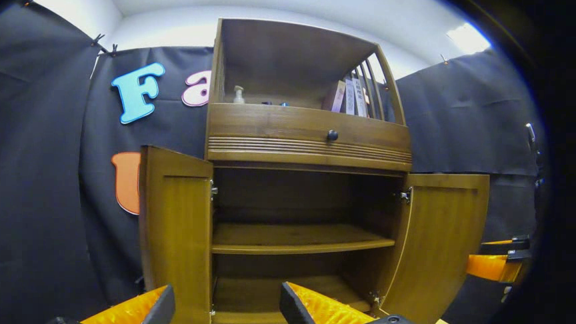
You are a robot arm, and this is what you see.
Q1. What's the range from the camera to the spot at (169, 97)? No need to be exact. Don't use digits.
A1. seven hundred eighty-nine millimetres

Q2. Say the depth of the spot at (306, 57). No need to be exact. Don't use digits.
A2. seven hundred forty-one millimetres

Q3. Give me the depth of the spot at (157, 119). No need to be exact. Don't use digits.
A3. seven hundred fifty-nine millimetres

Q4. Tell me the distance between the camera and the spot at (356, 195). No need to be exact. Don't use digits.
A4. seven hundred eighty-one millimetres

